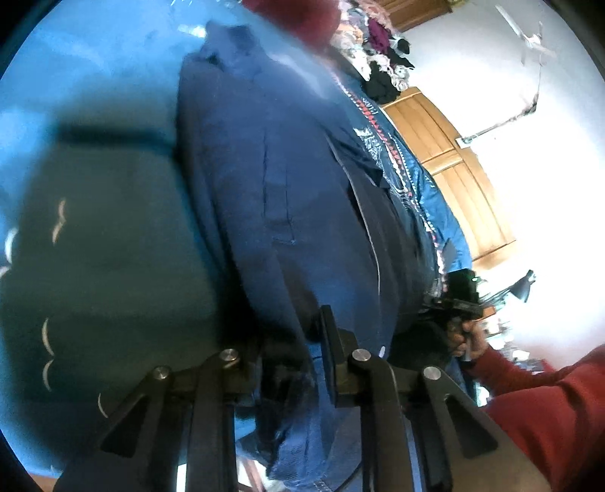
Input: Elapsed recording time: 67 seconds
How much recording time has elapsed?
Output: 67 seconds
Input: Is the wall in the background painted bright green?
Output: No, it's whitish.
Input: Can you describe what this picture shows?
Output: A wide-angle view past black gripper jaws shows a dark blue garment lying on a shiny blue surface, with a person in red sleeves holding a black device at the right and a pile of clothes and wooden doors beyond.
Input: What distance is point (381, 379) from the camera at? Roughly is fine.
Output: 64 mm
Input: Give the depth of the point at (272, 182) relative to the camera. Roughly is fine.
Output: 159 mm
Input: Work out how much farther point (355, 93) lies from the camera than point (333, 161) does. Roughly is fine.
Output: 909 mm
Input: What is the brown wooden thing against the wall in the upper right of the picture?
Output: A wooden door
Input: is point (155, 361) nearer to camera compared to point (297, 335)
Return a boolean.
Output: true
